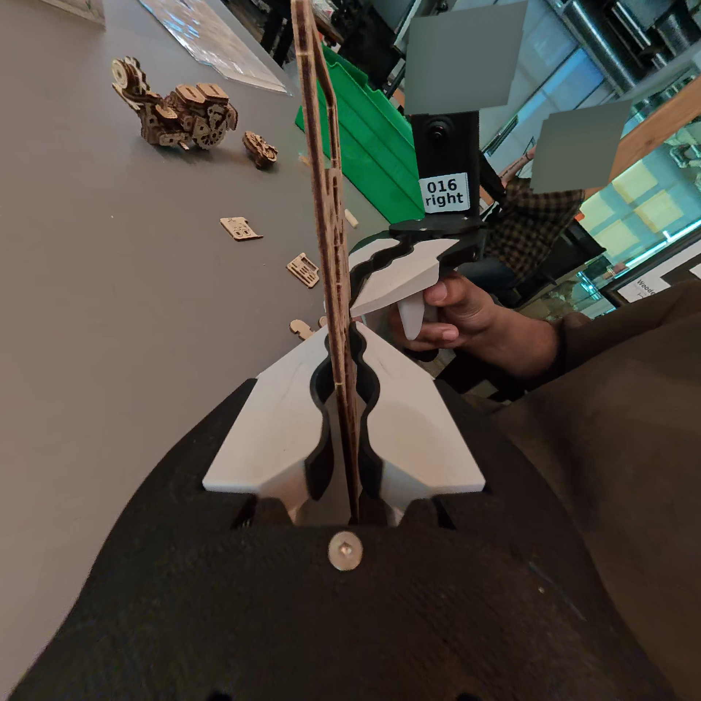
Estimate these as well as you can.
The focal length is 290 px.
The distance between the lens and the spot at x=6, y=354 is 0.117 m.
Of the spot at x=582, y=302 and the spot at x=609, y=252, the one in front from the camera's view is the spot at x=582, y=302.
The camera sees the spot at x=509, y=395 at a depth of 0.402 m.
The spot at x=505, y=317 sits 0.290 m from the camera.
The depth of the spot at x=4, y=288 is 0.128 m.
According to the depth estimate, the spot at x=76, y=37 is 0.250 m from the camera.
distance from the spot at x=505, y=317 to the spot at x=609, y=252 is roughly 6.203 m
